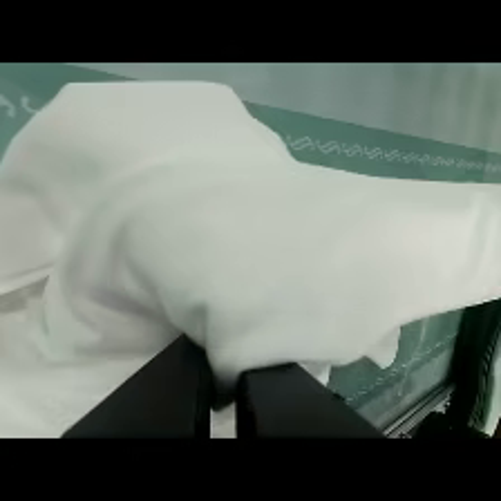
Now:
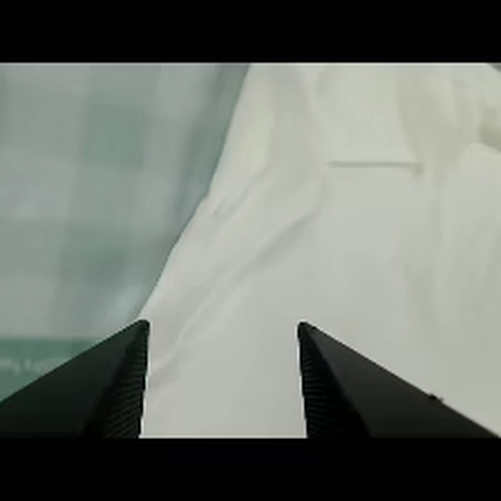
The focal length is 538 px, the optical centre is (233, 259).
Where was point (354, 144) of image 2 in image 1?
out of view
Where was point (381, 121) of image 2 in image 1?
out of view
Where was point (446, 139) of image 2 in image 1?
out of view
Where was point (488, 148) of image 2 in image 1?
out of view
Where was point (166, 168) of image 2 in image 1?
out of view
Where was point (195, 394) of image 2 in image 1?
out of view
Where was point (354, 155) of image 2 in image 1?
out of view
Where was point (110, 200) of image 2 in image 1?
out of view
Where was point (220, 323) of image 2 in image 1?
out of view
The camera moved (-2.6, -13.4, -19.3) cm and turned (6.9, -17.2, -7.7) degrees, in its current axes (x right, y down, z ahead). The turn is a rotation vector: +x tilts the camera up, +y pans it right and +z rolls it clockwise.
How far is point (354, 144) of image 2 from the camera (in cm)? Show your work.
Match in image 1: out of view, so can't triangulate
Depth ≈ 41.0 cm
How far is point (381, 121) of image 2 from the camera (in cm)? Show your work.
Match in image 1: out of view, so can't triangulate
Depth ≈ 41.9 cm
